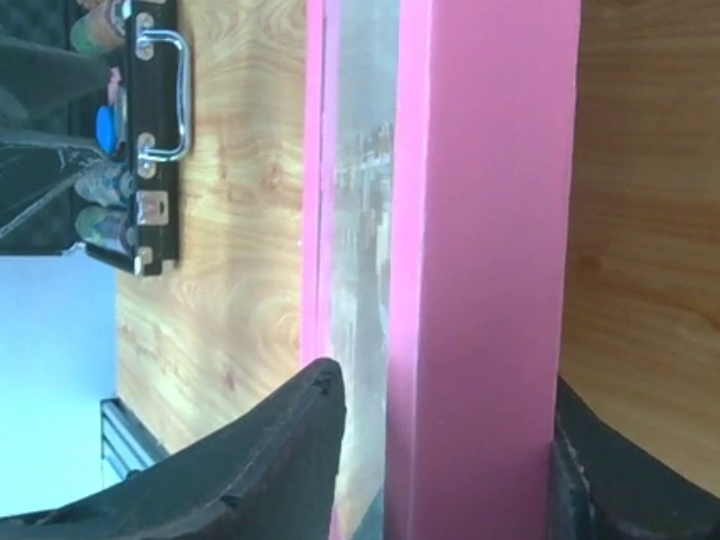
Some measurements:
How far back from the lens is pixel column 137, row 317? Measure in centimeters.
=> 79.5 cm
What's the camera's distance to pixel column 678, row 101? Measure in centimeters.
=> 22.4 cm
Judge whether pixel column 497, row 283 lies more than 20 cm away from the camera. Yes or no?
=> no
